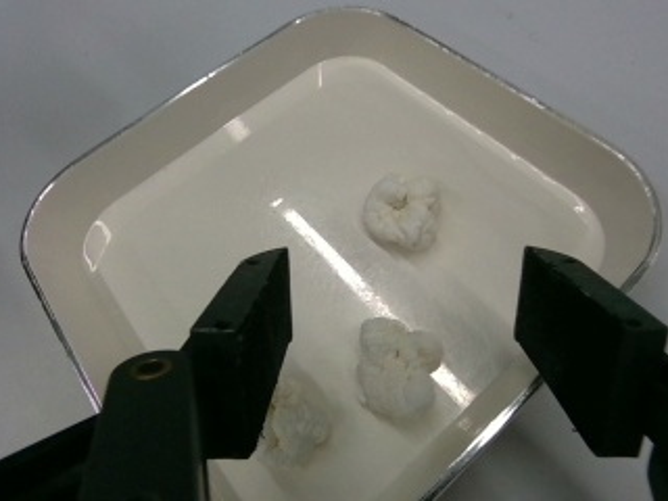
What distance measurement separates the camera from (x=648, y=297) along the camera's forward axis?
0.121 metres

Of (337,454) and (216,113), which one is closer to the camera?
(337,454)

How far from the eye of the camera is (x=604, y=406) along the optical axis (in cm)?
6.6

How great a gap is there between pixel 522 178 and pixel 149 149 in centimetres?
13.1

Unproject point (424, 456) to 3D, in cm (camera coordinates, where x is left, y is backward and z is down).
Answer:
(-2.2, -10.8, 5.0)

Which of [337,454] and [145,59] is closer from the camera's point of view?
[337,454]

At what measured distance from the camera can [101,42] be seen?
22.7 cm

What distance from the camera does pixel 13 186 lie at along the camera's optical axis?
0.618ft

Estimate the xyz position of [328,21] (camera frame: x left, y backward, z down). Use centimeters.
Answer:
(0.2, -17.8, -9.0)

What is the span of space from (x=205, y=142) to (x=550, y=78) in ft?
0.438

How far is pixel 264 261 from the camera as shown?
0.089 metres

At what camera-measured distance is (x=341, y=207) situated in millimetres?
151

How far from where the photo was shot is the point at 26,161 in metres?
0.195

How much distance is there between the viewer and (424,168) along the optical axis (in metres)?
0.153

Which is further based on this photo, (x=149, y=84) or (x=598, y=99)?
(x=149, y=84)

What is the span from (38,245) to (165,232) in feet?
0.123

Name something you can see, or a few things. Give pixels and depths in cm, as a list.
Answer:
- white tray [239,111]: 18.1 cm

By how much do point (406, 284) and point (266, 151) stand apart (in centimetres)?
7.6
